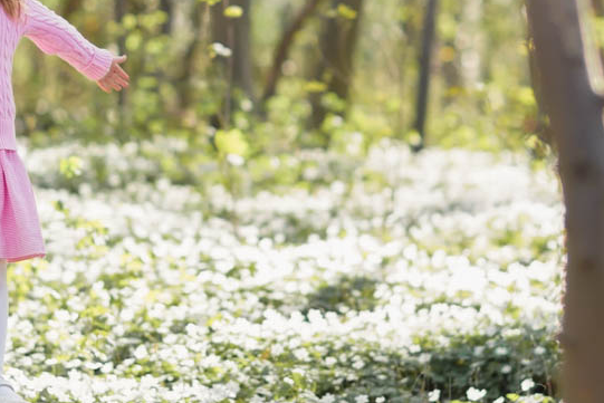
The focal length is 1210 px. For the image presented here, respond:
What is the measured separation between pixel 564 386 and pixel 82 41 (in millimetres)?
2824

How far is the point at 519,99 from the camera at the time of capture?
12.7 m

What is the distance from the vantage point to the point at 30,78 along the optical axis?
23.8 m

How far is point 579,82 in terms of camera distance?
2.51 meters

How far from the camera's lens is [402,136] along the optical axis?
15055 millimetres

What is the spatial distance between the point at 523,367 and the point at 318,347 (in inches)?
37.4

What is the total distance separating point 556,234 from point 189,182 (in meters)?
3.80

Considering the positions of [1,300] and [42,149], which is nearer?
[1,300]

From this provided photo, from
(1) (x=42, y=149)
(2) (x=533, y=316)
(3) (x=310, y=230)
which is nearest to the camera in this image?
(2) (x=533, y=316)

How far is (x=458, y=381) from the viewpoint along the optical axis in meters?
5.68

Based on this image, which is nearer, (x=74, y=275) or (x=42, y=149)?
(x=74, y=275)

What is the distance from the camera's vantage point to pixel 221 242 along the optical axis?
27.1ft

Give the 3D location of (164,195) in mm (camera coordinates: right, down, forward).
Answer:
(-1170, -46, 10238)

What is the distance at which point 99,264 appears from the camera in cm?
712

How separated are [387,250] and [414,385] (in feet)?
7.36

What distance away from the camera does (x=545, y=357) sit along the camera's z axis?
5.86m

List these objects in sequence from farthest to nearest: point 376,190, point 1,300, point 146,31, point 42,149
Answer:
1. point 146,31
2. point 42,149
3. point 376,190
4. point 1,300

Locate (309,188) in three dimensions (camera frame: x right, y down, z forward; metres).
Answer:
(0.07, -0.12, 10.96)

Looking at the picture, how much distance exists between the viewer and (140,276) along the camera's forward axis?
276 inches

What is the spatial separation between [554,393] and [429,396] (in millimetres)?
629

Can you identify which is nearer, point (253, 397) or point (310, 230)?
point (253, 397)

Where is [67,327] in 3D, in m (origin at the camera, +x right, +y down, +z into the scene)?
(-1.15, 0.62, 5.91)

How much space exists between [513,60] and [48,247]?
27217 mm
